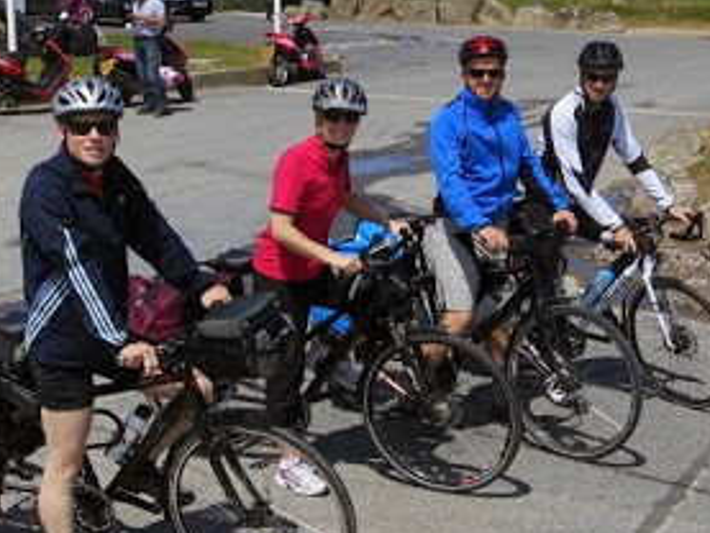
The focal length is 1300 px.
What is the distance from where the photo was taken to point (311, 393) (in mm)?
5996

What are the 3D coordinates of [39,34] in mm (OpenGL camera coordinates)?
(-4575, 3363, -18455)

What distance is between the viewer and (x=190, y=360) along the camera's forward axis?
15.4ft

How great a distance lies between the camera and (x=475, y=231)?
20.2 ft

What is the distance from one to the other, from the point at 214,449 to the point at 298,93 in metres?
16.5

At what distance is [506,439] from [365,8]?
37.5m

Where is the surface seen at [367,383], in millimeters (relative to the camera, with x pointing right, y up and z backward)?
(55, -526, -5928)

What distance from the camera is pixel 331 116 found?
5.42 m

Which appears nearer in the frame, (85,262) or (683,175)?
(85,262)

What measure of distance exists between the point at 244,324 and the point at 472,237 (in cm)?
192

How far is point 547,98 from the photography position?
20353 mm

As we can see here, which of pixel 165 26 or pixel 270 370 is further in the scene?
pixel 165 26

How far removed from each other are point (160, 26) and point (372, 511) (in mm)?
13416

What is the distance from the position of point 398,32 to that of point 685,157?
24.0m

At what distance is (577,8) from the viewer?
3907 cm

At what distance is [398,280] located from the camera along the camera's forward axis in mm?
5808

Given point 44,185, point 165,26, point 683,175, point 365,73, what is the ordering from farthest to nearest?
point 365,73, point 165,26, point 683,175, point 44,185

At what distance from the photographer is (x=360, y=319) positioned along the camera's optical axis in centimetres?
592

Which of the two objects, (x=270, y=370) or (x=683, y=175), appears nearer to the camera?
(x=270, y=370)

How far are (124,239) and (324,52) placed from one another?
74.8 ft

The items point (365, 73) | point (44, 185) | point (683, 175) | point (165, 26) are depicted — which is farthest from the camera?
point (365, 73)

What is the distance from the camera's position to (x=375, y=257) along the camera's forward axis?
18.4 feet

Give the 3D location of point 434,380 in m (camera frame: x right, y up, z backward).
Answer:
(0.35, -0.51, -5.89)
